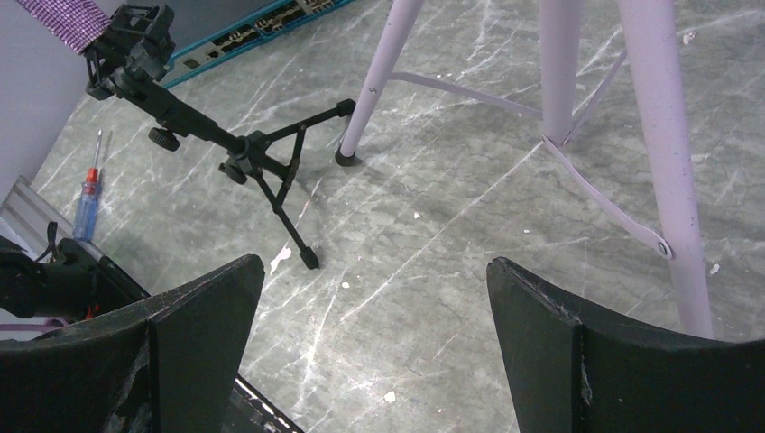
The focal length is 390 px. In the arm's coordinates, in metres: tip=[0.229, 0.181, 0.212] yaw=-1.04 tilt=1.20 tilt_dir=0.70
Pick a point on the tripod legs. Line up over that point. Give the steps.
Tripod legs: at (668, 135)
Going straight down, the gripper lands at: (476, 301)
Error right in the image ≈ 0.106 m
Error up in the image ≈ 0.041 m
Image right, in the arm's axes = (cos(yaw), sin(yaw)) = (cos(-1.04), sin(-1.04)) = (0.506, -0.862)
Image up, in the arm's axes = (-sin(yaw), cos(yaw)) = (0.862, 0.506)
Move = error right · image right + error up · image up = 0.106 · (0.506, -0.862) + 0.041 · (0.862, 0.506) = (0.089, -0.071) m
Target = tip + move = (0.229, 0.181) + (0.089, -0.071) = (0.318, 0.110) m
Distance to move = √(0.089² + (-0.071)²) = 0.114 m
Lined up already (within 0.02 m)? 0.114 ≥ 0.02, so no
